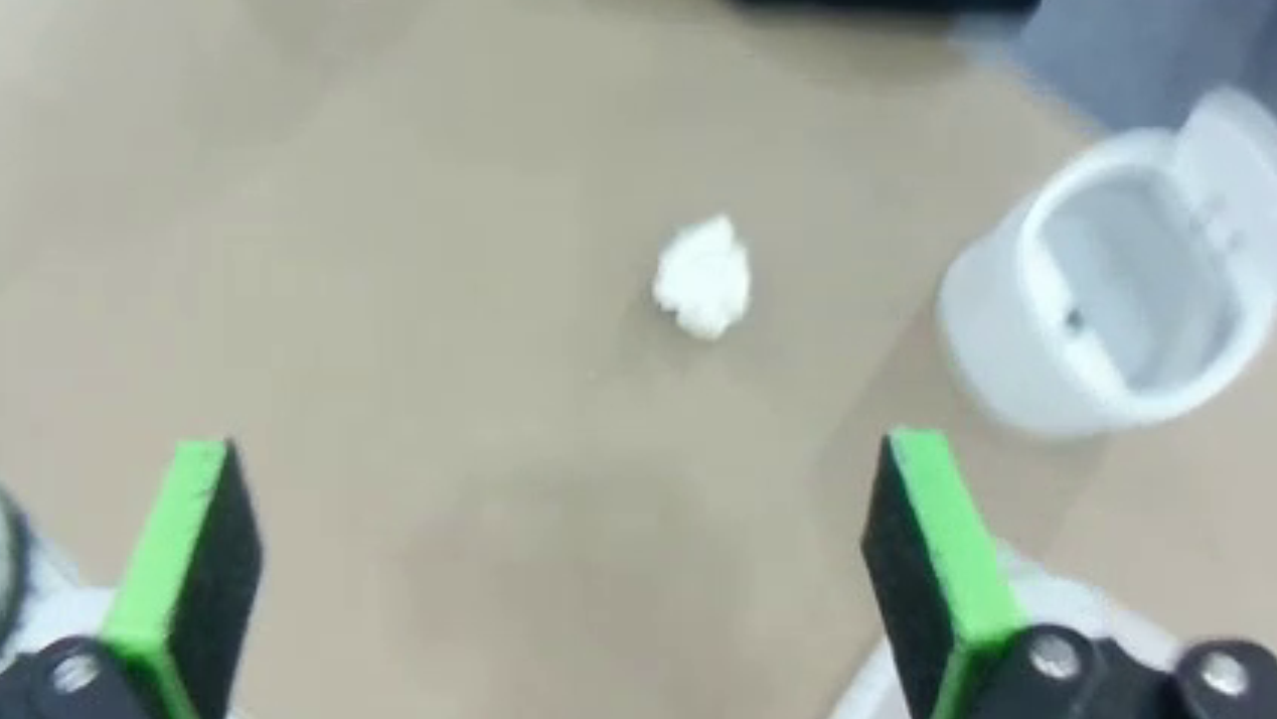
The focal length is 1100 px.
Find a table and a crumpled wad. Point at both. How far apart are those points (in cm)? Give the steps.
Table: pixel (300, 209), depth ≈ 62.8 cm
Crumpled wad: pixel (704, 276), depth ≈ 60.1 cm
Difference in the image plane ≈ 23.9 cm
Depth difference = 62.8 − 60.1 = 2.7 cm
Distance = √(difference in the image plane² + depth difference²) = √(23.9² + 2.7²) = 24.1 cm
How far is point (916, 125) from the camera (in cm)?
67.1
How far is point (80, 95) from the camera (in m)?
0.639
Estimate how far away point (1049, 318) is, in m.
0.505
